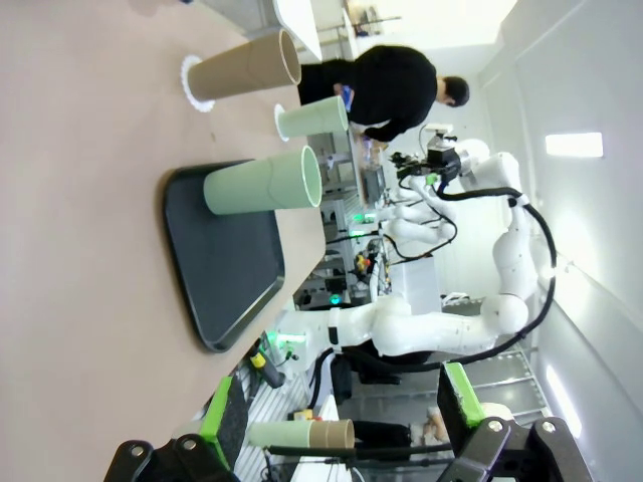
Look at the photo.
Verify: point 486,41 has smaller depth from the camera than point 111,299. Reply YES or NO.
NO.
What is the direct line distance between point 86,237 and point 111,299, in m?
0.07
Can you tell how much farther the camera is from point 479,116 than from point 554,350, in m?
1.34
